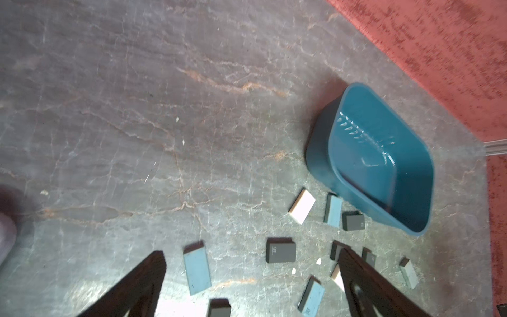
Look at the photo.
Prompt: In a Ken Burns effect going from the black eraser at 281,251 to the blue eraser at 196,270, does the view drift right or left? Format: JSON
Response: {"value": "left"}

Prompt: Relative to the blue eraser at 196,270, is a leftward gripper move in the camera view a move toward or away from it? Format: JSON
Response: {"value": "toward"}

